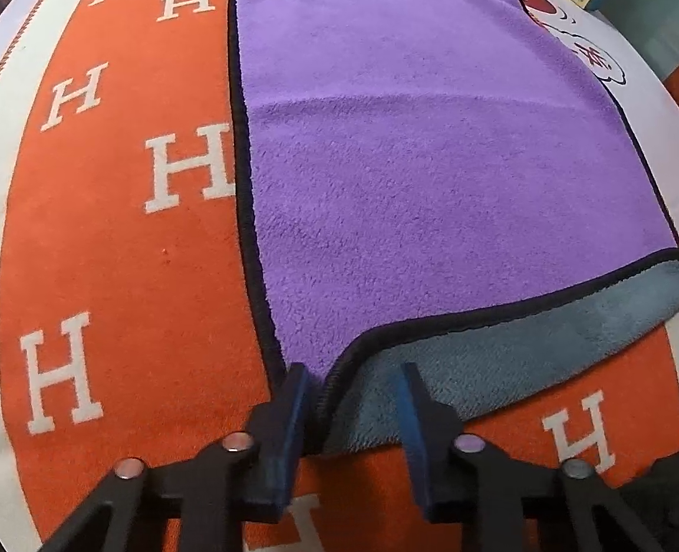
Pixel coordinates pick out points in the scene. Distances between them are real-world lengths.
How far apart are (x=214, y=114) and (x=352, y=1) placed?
14.7cm

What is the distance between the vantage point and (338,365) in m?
0.122

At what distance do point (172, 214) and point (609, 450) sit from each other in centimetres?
24.9

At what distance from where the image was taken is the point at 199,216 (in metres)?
0.150

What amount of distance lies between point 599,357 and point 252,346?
15.9 centimetres

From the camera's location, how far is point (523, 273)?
15.6 centimetres

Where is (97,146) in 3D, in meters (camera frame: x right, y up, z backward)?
(-0.131, 0.071, -0.156)

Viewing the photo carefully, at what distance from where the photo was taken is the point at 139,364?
0.127 metres

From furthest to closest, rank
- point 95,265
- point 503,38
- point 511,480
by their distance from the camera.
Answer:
point 503,38 > point 95,265 > point 511,480

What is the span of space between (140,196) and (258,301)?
79mm

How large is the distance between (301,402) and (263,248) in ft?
0.221

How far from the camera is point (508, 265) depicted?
156 millimetres

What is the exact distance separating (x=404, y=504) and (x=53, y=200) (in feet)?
0.719

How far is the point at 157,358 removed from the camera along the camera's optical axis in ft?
0.422

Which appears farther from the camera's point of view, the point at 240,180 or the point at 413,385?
the point at 240,180

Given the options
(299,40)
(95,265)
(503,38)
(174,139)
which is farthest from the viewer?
(503,38)

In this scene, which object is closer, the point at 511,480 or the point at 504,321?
the point at 511,480

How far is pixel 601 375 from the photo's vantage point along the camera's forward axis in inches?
5.88

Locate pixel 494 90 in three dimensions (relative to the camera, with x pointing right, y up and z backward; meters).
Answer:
(0.100, 0.121, -0.198)

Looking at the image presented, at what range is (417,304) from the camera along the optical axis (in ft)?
0.473

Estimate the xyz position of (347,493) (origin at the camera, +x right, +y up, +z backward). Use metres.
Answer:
(0.003, -0.083, -0.121)

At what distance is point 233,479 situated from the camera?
6.8 cm
